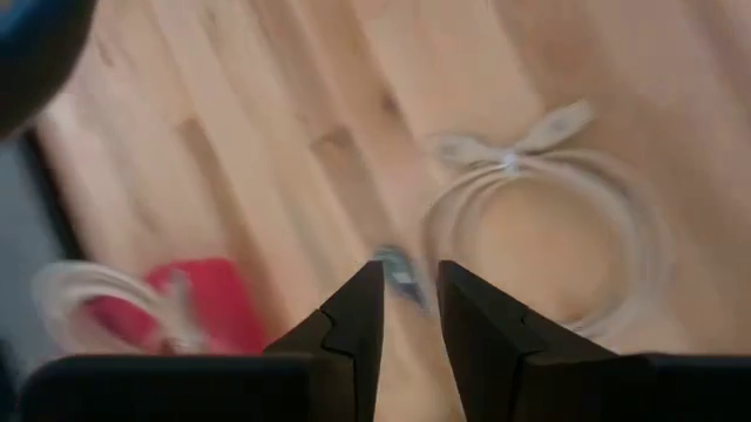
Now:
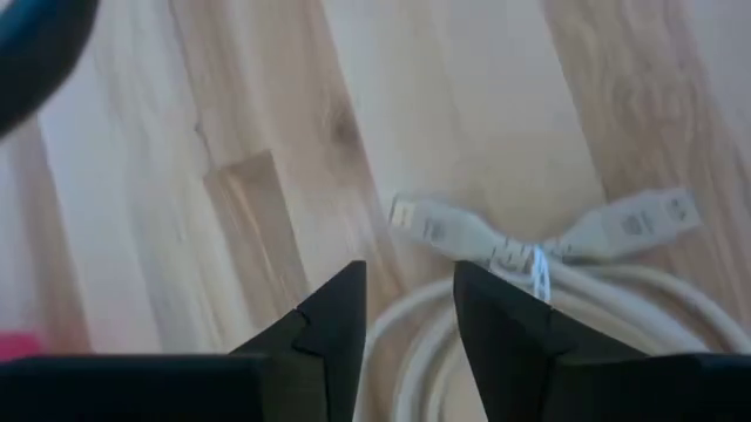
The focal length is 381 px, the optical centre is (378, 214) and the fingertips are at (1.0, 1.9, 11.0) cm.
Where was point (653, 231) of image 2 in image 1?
[569, 126]
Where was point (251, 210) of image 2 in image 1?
[341, 161]
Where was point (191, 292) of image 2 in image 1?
[316, 220]
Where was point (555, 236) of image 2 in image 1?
[520, 139]
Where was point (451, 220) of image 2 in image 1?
[459, 143]
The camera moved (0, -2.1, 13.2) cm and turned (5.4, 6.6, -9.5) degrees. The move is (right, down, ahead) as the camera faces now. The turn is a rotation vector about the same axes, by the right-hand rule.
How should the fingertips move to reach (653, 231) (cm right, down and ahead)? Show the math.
In image 1: (569, 126)
Lens distortion: small
With the camera's turn undone = (569, 126) rotated by (-5.4, -6.6, 9.5) degrees = (523, 193)
Parallax in x = 523 − 653 = -130 px
Pixels from centre = 523 − 378 = 145 px
Depth = (focal length × move right − pixels from centre × move ahead) / parallax = (381 × 0 − 145 × 13.2) / (-130) = (0 − 1914) / (-130) = -1914 / (-130) = 14.7 cm
Right of the camera = (x − centre x) × depth / focal length = (653 − 378) × 14.7 / 381 = 10.6 cm
Down from the camera = (y − centre y) × depth / focal length = (231 − 214) × 14.7 / 381 = 0.7 cm
From the fingertips = (right, down, depth) − fingertips = (10.6, 0.7, 14.7) − (1.0, 1.9, 11.0) = (9.6, -1.2, 3.7) cm
Between the fingers? no
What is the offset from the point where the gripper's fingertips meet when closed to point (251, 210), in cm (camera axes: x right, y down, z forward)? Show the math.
In image 1: (341, 161)
Lens distortion: small
With the camera's turn undone = (341, 161) rotated by (-5.4, -6.6, 9.5) degrees = (303, 187)
Parallax in x = 303 − 251 = 52 px
Pixels from centre = 303 − 378 = -75 px
Depth = (focal length × move right − pixels from centre × move ahead) / parallax = (381 × 0 − (-75) × 13.2) / 52 = (0 − (-990)) / 52 = 990 / 52 = 19.0 cm
Right of the camera = (x − centre x) × depth / focal length = (251 − 378) × 19.0 / 381 = -6.3 cm
Down from the camera = (y − centre y) × depth / focal length = (210 − 214) × 19.0 / 381 = -0.2 cm
From the fingertips = (right, down, depth) − fingertips = (-6.3, -0.2, 19.0) − (1.0, 1.9, 11.0) = (-7.3, -2.1, 8.0) cm
Between the fingers? no
